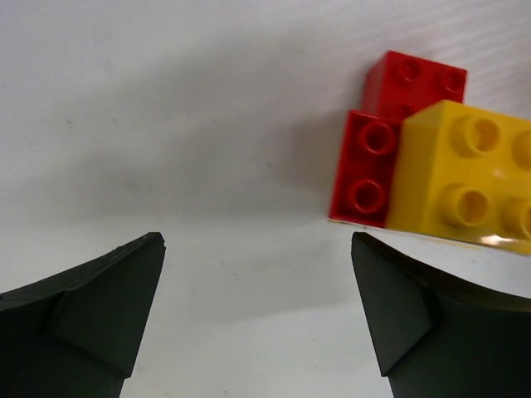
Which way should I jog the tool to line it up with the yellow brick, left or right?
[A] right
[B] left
A
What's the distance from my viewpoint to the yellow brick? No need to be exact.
3 in.
